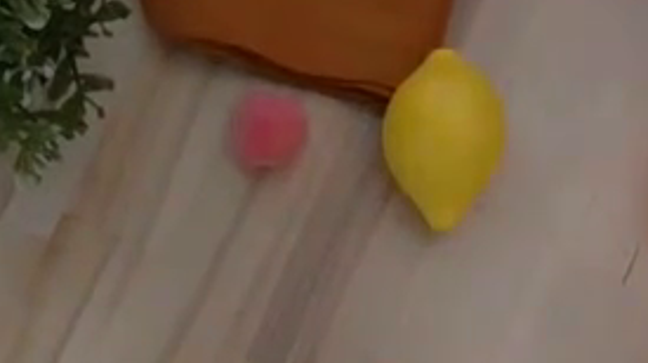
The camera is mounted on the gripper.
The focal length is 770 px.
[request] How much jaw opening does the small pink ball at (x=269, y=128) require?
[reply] 3 centimeters
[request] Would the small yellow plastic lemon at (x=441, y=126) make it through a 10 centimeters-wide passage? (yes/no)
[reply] yes
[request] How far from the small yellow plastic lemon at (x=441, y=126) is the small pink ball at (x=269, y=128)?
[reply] 6 centimeters
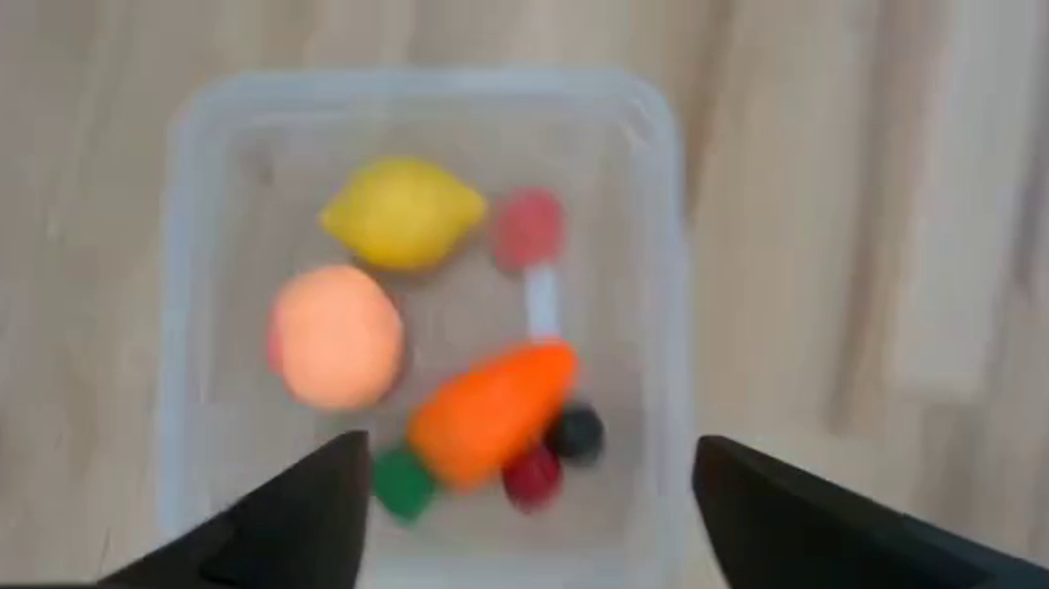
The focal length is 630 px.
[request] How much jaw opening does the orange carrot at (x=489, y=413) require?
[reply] 3 centimeters
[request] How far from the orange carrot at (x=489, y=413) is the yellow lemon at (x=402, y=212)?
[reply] 8 centimeters
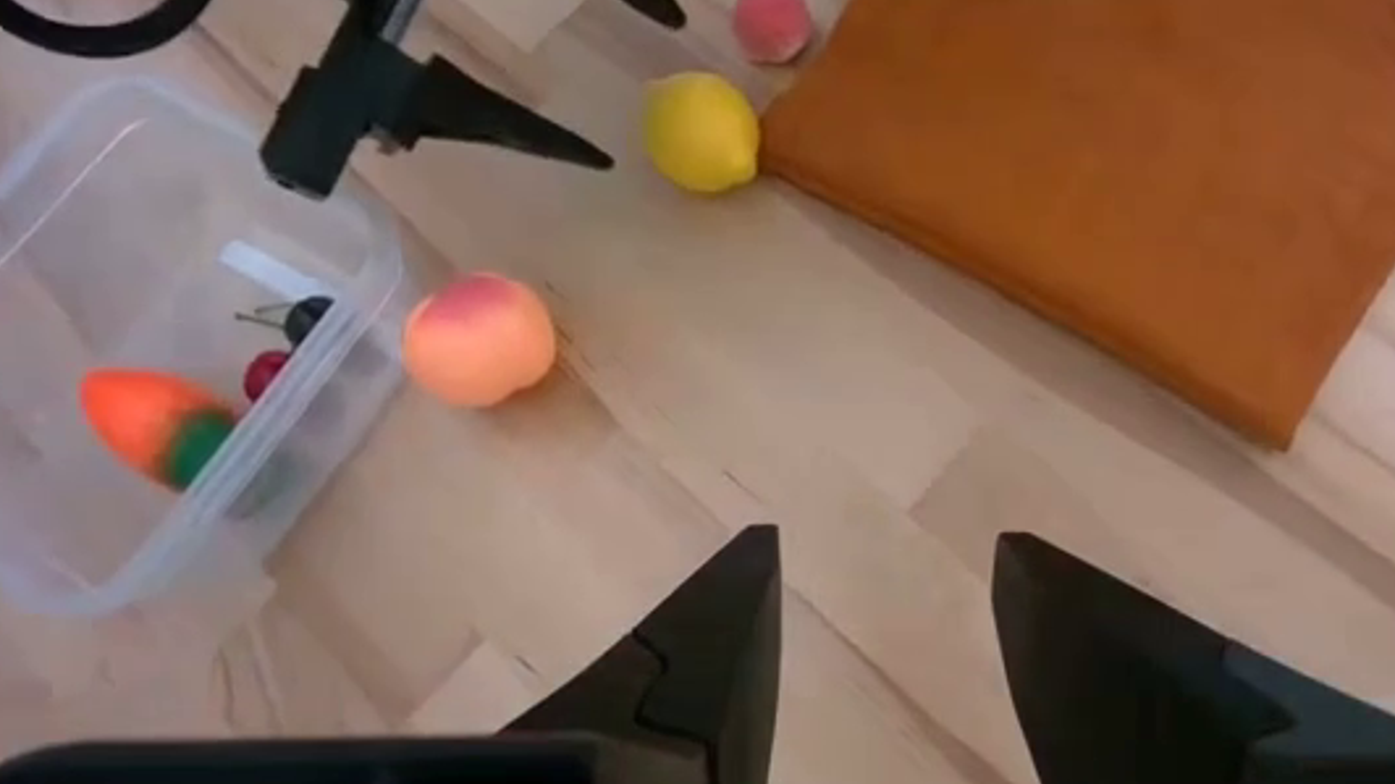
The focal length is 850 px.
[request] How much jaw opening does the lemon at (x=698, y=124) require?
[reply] 4 centimeters
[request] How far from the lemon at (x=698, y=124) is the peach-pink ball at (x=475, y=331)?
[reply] 11 centimeters
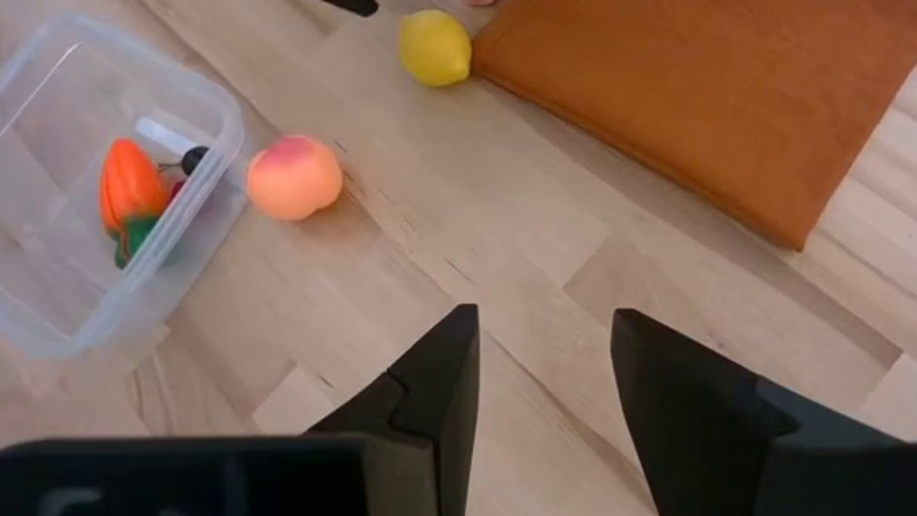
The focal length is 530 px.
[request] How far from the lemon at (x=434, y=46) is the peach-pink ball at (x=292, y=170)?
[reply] 11 centimeters
